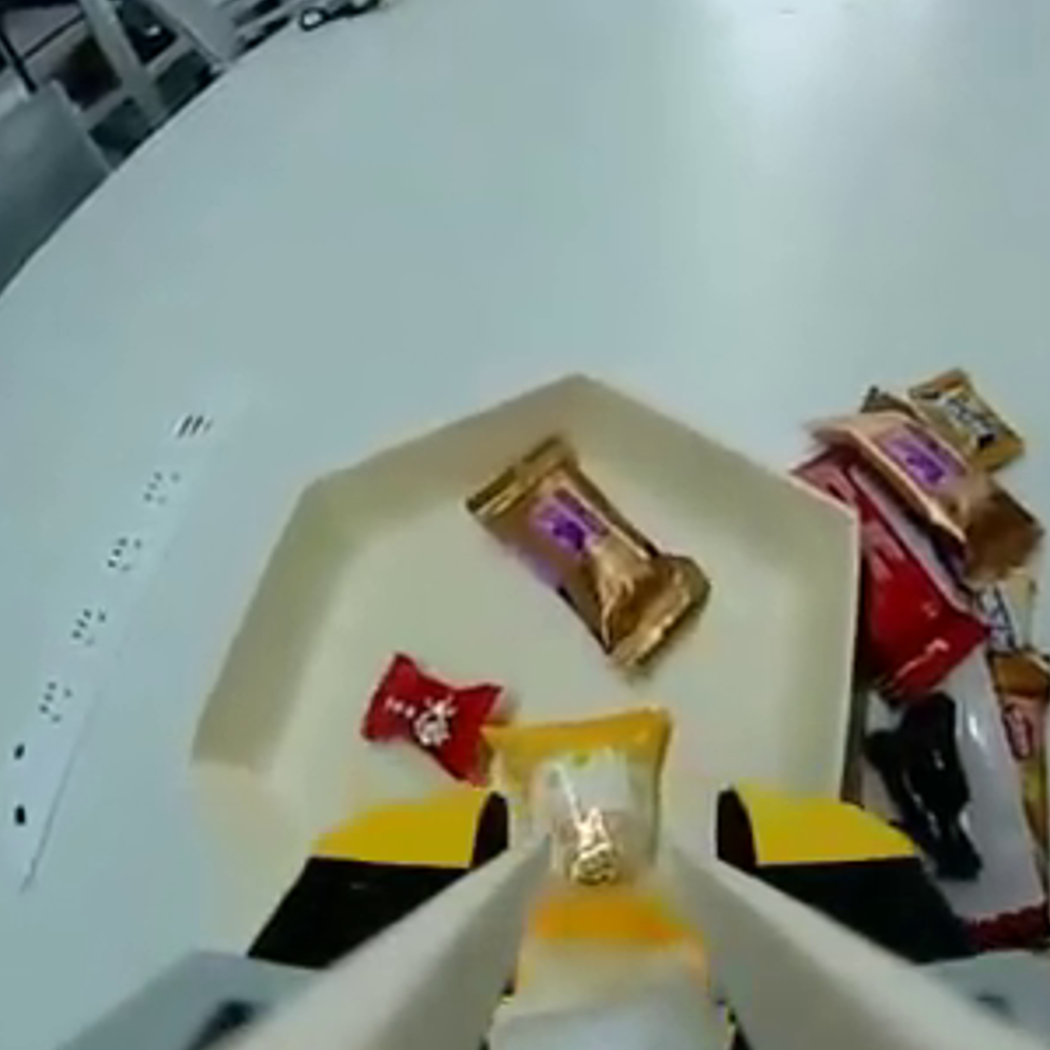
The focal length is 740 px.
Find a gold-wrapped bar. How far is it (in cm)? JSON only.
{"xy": [586, 554], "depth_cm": 22.7}
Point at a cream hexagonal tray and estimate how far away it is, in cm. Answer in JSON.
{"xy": [306, 645], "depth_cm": 24.2}
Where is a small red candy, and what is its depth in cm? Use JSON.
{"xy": [421, 715], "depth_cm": 21.0}
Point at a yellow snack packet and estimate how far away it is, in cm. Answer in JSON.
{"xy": [579, 796], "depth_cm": 17.5}
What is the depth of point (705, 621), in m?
0.22
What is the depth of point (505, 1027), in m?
0.16
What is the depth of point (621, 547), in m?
0.23
